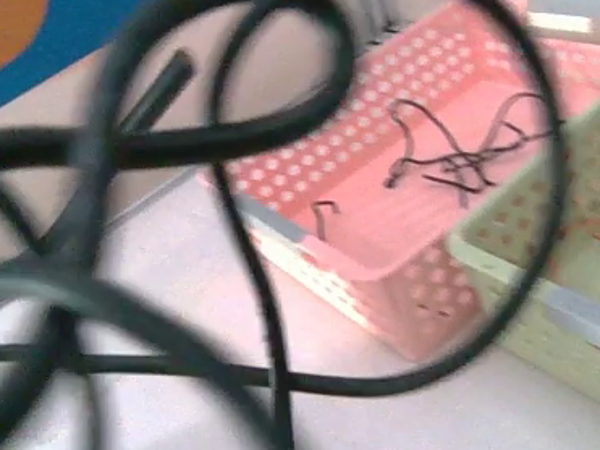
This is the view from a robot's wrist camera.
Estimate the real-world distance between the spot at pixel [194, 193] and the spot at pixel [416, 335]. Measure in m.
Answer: 0.33 m
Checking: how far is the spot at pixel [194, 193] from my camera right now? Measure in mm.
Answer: 623 mm
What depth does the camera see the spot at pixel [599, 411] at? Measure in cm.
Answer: 30 cm
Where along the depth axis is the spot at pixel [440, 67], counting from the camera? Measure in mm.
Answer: 569 mm
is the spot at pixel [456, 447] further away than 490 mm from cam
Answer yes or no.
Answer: no
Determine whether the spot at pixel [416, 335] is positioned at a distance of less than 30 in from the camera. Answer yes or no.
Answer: yes
